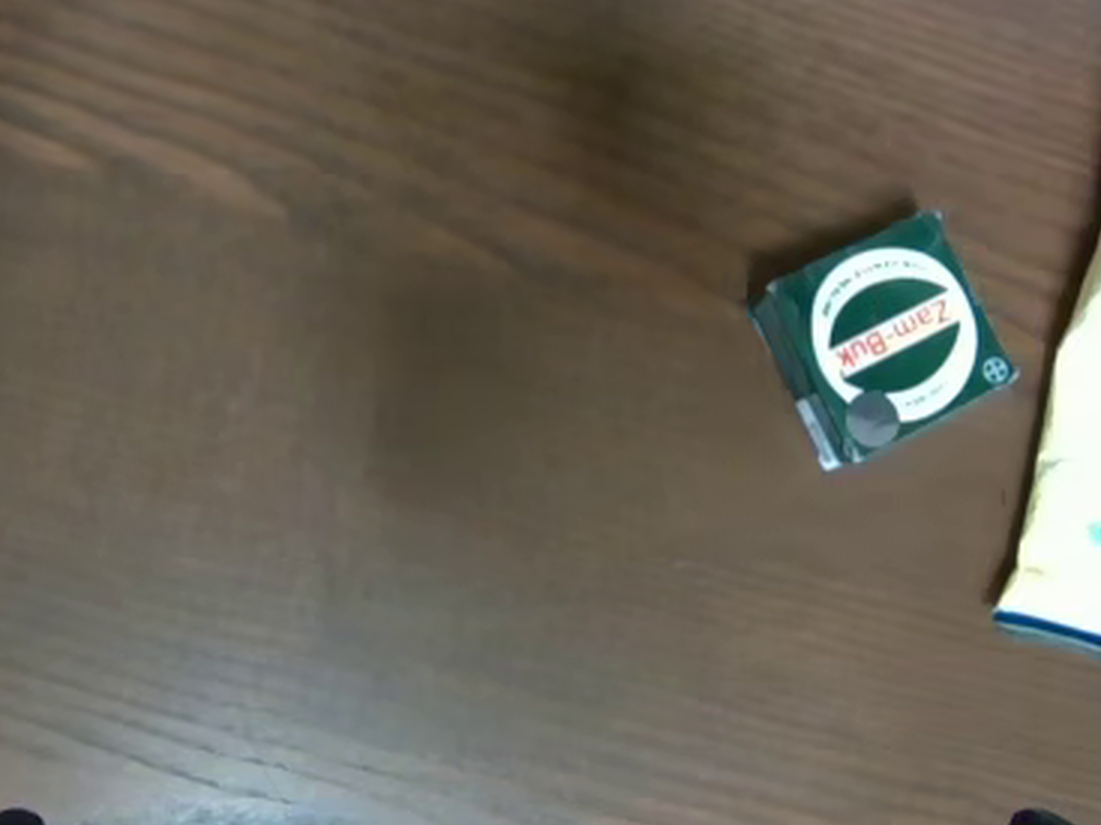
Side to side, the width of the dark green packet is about 6.3 centimetres.
